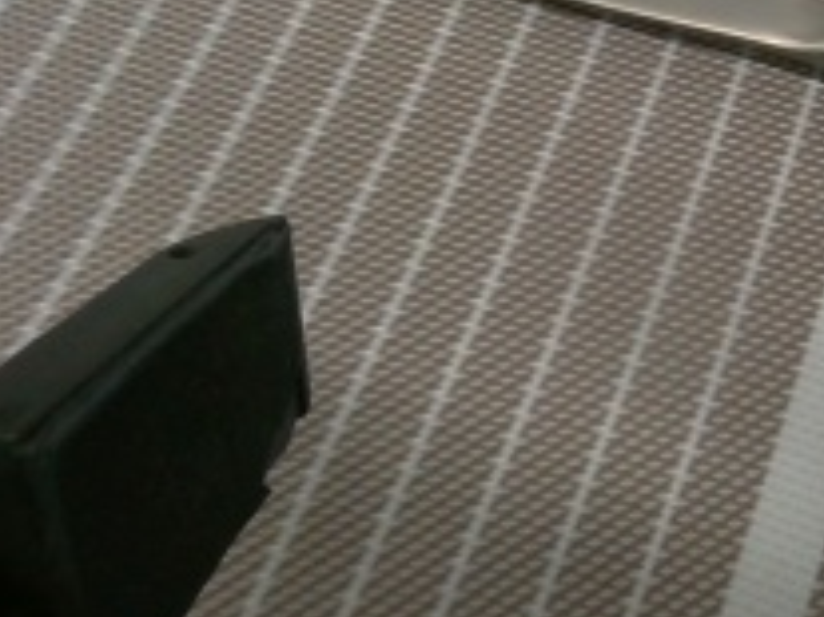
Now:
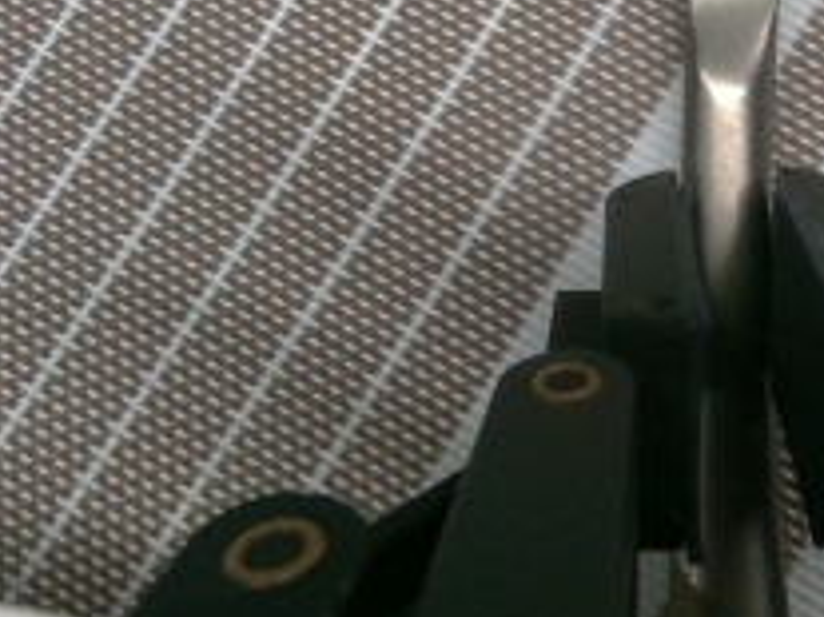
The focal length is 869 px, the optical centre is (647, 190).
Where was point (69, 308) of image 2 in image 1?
[393, 471]
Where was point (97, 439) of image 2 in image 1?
[439, 586]
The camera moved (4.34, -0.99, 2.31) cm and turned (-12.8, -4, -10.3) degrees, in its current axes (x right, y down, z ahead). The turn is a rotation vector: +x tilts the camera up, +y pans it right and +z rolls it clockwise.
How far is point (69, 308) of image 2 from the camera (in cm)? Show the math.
Same point in image 1: (393, 471)
Lens distortion: small
Without the rotation = (393, 471) rotated by (12.8, 4, 10.3) degrees = (440, 225)
Disparity in x = 440 − 69 = 371 px
Pixels from centre = 440 − 647 = -207 px
Depth = (focal length × move right − pixels from centre × move ahead) / disparity = (869 × 4.34 − (-207) × 2.31) / 371 = (3771.46 − (-478.17)) / 371 = 4249.63 / 371 = 11.5 cm
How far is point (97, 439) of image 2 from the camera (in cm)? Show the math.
Same point in image 1: (439, 586)
Lens distortion: small
Without the rotation = (439, 586) rotated by (12.8, 4, 10.3) degrees = (469, 333)
Disparity in x = 469 − 97 = 372 px
Pixels from centre = 469 − 647 = -178 px
Depth = (focal length × move right − pixels from centre × move ahead) / disparity = (869 × 4.34 − (-178) × 2.31) / 372 = (3771.46 − (-411.18)) / 372 = 4182.64 / 372 = 11.2 cm
